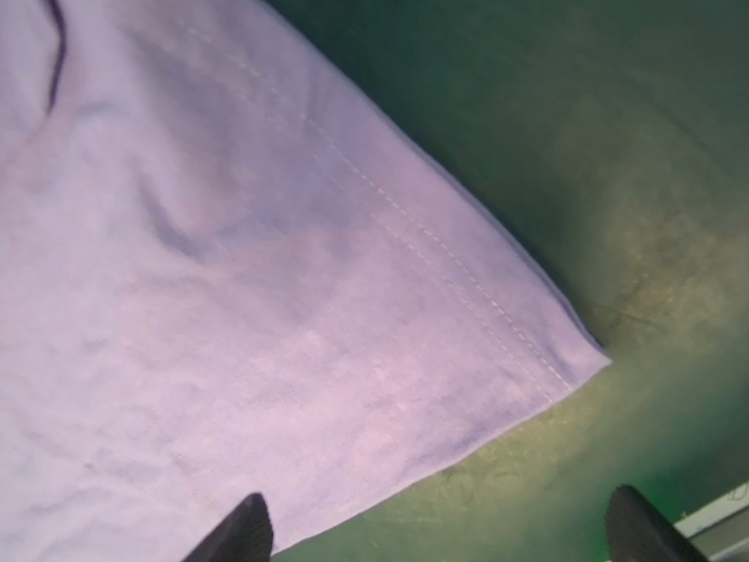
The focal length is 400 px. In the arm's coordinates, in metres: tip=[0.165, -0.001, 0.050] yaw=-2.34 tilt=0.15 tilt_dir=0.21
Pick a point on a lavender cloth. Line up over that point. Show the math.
Lavender cloth: pixel (230, 306)
Where the gripper would land: (440, 401)
Offset right in the image ≈ -0.067 m
Offset up in the image ≈ 0.027 m
Image right, in the arm's axes = (cos(yaw), sin(yaw)) = (cos(-2.34), sin(-2.34)) = (-0.696, -0.718)
Image up, in the arm's axes = (-sin(yaw), cos(yaw)) = (0.718, -0.696)
Move = offset right × image right + offset up × image up = -0.067 × (-0.696, -0.718) + 0.027 × (0.718, -0.696) = (0.066, 0.029) m
New position = tip + move = (0.165, -0.001) + (0.066, 0.029) = (0.231, 0.028) m
Distance to move = √(0.066² + 0.029²) = 0.072 m
Lined up to begin with (within 0.02 m)? 0.072 ≥ 0.02, so no
